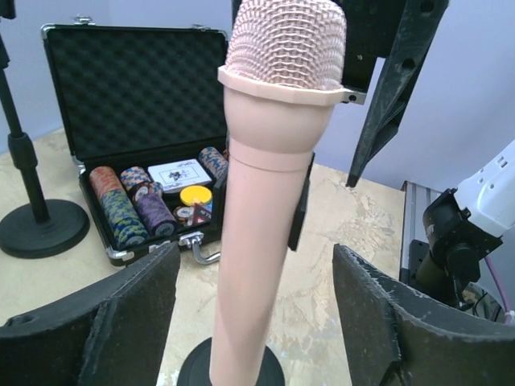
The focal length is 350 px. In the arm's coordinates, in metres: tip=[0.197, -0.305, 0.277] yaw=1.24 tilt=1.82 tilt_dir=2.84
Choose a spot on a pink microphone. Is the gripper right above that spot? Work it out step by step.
Pink microphone: at (282, 71)
Going straight down, the gripper lands at: (244, 325)
Error right in the image ≈ 0.001 m
Error up in the image ≈ 0.014 m
Image right, in the arm's axes = (cos(yaw), sin(yaw)) = (cos(1.24), sin(1.24)) = (0.325, 0.946)
Image up, in the arm's axes = (-sin(yaw), cos(yaw)) = (-0.946, 0.325)
Move = error right × image right + error up × image up = 0.001 × (0.325, 0.946) + 0.014 × (-0.946, 0.325) = (-0.013, 0.005) m
Goal = tip + move = (0.197, -0.305) + (-0.013, 0.005) = (0.184, -0.300) m
Length of the move = √((-0.013)² + 0.005²) = 0.014 m
Lined up (within 0.02 m)? 0.014 < 0.02, so yes
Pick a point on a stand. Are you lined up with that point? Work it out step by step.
Stand: at (44, 227)
Going straight down, the gripper lands at: (244, 325)
Error right in the image ≈ -0.271 m
Error up in the image ≈ 0.254 m
Image right, in the arm's axes = (cos(yaw), sin(yaw)) = (cos(1.24), sin(1.24)) = (0.325, 0.946)
Image up, in the arm's axes = (-sin(yaw), cos(yaw)) = (-0.946, 0.325)
Move = error right × image right + error up × image up = -0.271 × (0.325, 0.946) + 0.254 × (-0.946, 0.325) = (-0.328, -0.174) m
Goal = tip + move = (0.197, -0.305) + (-0.328, -0.174) = (-0.131, -0.479) m
Length of the move = √((-0.328)² + (-0.174)²) = 0.371 m
Lined up (within 0.02 m)? 0.371 ≥ 0.02, so no
